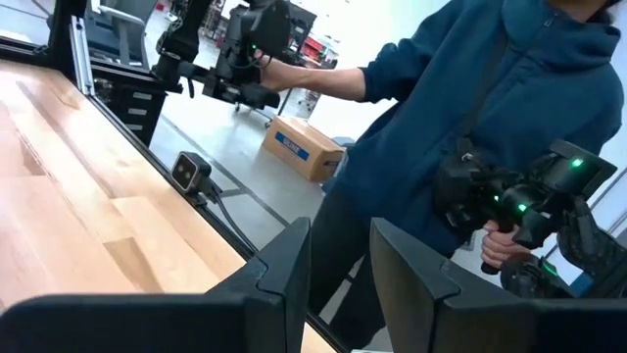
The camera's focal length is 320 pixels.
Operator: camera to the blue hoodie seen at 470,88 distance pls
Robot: 54.1 cm.
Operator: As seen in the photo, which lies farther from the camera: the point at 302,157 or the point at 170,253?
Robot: The point at 302,157.
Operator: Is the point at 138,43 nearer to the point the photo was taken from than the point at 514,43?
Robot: No.
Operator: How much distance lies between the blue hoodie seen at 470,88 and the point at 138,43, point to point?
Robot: 256.6 cm.
